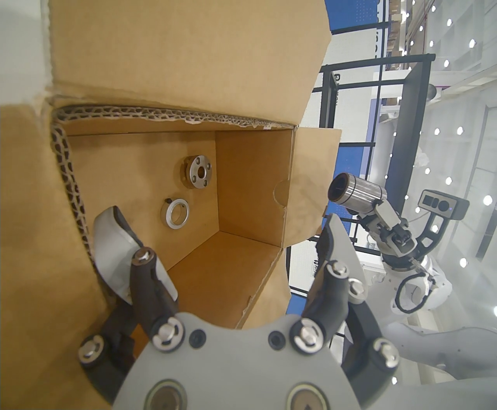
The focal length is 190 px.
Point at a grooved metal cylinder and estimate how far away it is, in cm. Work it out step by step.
Position in the image: (351, 191)
Edges: (351, 210), (363, 179)
Apparent size = √((363 - 351)² + (210 - 179)²) = 33 px
Real size ≈ 5.1 cm
Depth = focal length × real size / apparent size = 190 × 5.1 / 33 = 29.4 cm
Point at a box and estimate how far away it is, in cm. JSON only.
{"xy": [154, 84], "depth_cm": 6.5}
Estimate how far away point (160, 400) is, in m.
0.044
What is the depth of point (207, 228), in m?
0.366
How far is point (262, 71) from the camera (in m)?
0.122
